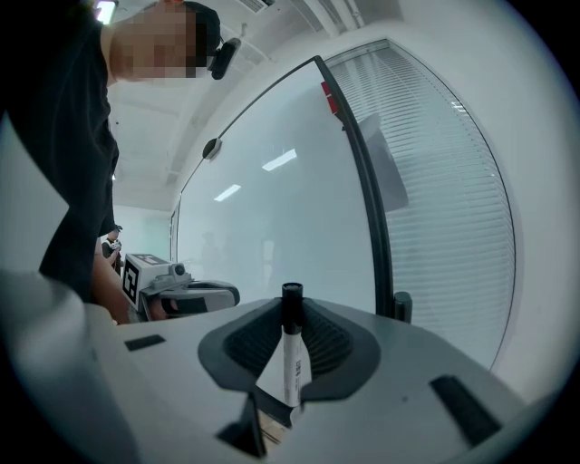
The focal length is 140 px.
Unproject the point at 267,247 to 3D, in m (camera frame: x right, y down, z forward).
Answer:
(-0.047, 0.032, 0.267)

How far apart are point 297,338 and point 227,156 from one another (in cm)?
52.9

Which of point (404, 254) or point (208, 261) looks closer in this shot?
point (404, 254)

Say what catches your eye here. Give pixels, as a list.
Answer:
- marker [292,358]

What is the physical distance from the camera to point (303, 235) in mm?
219

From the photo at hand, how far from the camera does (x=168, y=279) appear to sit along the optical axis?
150 mm

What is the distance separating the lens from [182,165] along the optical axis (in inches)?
110.78

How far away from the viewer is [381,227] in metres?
0.145

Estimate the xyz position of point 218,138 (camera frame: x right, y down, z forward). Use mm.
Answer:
(-326, -422, 503)

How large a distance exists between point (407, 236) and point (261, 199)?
266 millimetres

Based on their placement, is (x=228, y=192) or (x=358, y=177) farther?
(x=228, y=192)

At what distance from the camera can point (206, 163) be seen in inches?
22.28

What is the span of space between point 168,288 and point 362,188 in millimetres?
295

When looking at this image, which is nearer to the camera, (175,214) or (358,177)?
(358,177)

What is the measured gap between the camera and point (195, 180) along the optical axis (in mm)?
660

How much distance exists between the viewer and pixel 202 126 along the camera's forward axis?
78.23 inches

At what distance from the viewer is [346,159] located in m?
0.181

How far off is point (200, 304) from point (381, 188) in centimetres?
26.8
